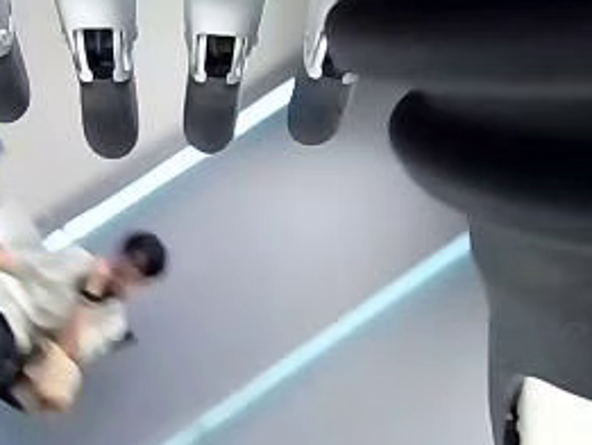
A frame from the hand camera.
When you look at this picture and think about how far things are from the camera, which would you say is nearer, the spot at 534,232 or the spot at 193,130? the spot at 534,232
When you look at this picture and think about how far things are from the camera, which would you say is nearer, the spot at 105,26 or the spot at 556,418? the spot at 556,418
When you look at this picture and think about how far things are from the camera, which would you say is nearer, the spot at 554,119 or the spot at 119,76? the spot at 554,119
